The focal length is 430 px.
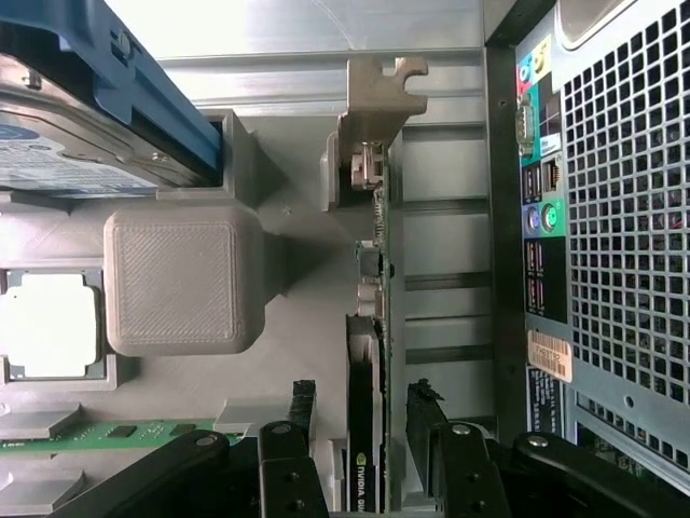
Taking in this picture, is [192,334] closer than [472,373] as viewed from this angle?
Yes

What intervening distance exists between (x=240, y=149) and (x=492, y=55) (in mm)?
132

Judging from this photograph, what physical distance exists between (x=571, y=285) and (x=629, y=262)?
1.26 inches

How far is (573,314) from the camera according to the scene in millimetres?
172

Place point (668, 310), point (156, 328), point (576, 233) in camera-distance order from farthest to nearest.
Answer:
point (576, 233) > point (668, 310) > point (156, 328)

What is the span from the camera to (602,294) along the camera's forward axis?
0.154 meters

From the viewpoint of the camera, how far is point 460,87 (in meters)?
0.227

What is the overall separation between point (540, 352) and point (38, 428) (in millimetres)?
237

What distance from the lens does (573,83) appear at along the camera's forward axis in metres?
0.164

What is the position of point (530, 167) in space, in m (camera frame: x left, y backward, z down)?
(-0.088, -0.200, -0.046)

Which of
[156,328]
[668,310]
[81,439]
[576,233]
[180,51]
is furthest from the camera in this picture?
[180,51]

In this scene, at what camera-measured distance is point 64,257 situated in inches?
8.41

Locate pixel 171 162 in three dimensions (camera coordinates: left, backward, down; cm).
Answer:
(5.8, -14.2, -3.4)

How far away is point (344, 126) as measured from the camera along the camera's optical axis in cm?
11.6

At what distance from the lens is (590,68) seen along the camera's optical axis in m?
0.154

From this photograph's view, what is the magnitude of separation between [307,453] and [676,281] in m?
0.115

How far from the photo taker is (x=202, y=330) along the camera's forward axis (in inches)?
3.18

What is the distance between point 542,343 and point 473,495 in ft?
0.454

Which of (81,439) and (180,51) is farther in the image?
(180,51)

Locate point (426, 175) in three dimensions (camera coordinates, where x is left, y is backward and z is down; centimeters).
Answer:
(-4.4, -22.7, -4.7)

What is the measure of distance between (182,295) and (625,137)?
14.3cm

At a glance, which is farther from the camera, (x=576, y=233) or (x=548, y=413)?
(x=548, y=413)

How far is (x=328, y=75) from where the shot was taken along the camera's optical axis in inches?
8.83
